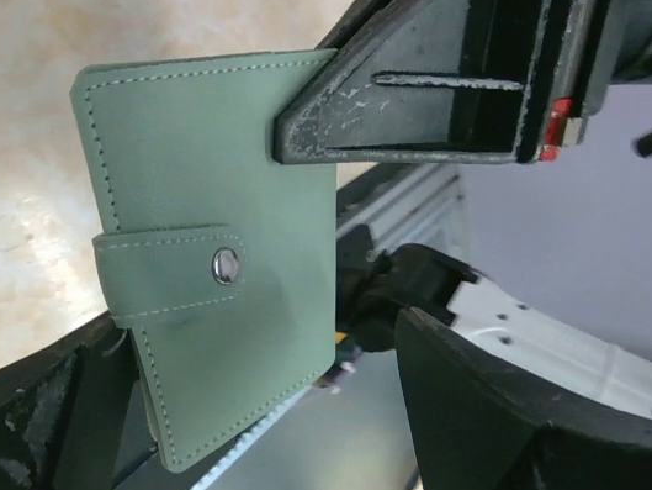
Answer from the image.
Q1. Verify: the card holder at pixel <207, 264> has smaller depth from the camera than pixel <105, 19>. Reply YES or NO.
A1. YES

Q2. Tell me whether pixel <396, 196> is closer to the camera than pixel <533, 389>. Reply YES or NO.
A2. NO

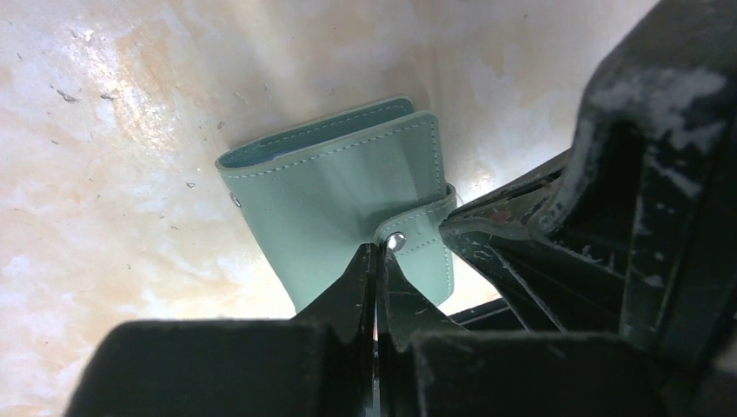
Q3. Verify: pixel <86, 301> has smaller depth from the camera than the card holder at pixel <339, 191>. Reply YES or NO.
A3. NO

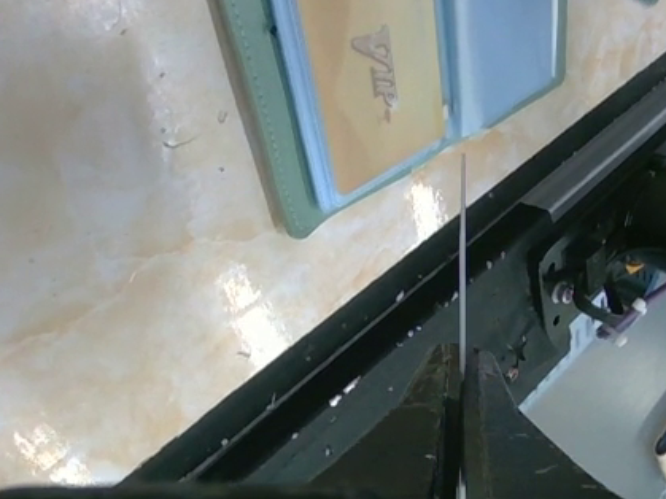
Q4. Verify: pixel <464, 231> has smaller depth from the camera than pixel <285, 318>. Reply YES or NO.
A4. NO

